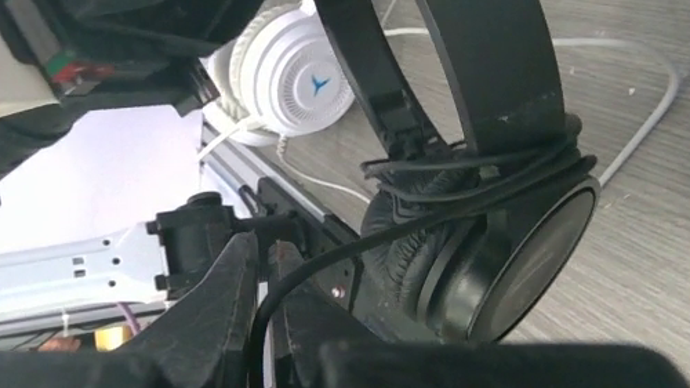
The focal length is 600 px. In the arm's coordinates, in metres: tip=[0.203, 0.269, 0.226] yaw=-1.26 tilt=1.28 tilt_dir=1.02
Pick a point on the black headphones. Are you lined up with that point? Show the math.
Black headphones: at (464, 274)
Spot straight below the gripper: (432, 239)
Offset right in the image ≈ 0.009 m
Offset up in the image ≈ -0.009 m
Image right, in the arm's axes = (cos(yaw), sin(yaw)) = (cos(-1.26), sin(-1.26)) = (0.306, -0.952)
Image up, in the arm's axes = (-sin(yaw), cos(yaw)) = (0.952, 0.306)
Move = offset right * image right + offset up * image up = 0.009 * (0.306, -0.952) + (-0.009) * (0.952, 0.306) = (-0.006, -0.011) m
New position = tip + move = (0.203, 0.269) + (-0.006, -0.011) = (0.197, 0.258) m
Length of the move = sqrt((-0.006)^2 + (-0.011)^2) = 0.013 m
Lined up (within 0.02 m)? 0.013 < 0.02, so yes
